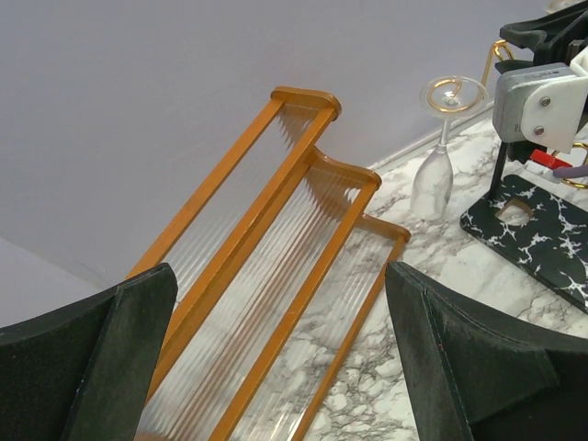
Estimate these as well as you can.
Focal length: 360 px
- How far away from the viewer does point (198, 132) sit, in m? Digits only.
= 0.576
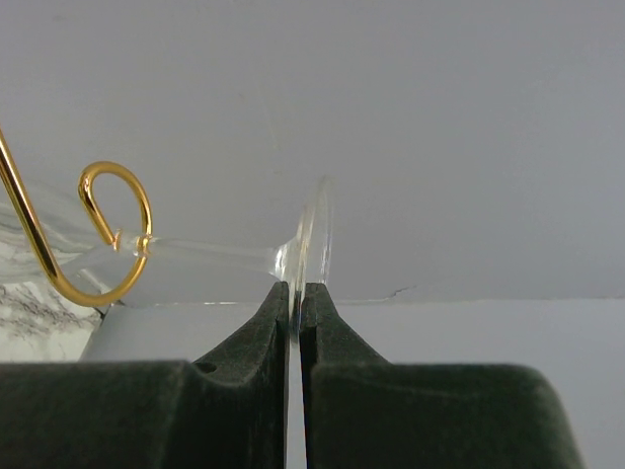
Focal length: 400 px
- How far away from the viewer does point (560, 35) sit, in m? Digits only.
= 0.263
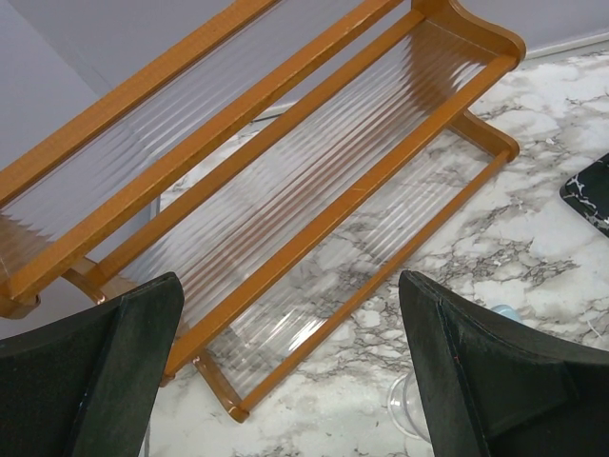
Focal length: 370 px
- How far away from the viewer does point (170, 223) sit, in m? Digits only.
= 0.398
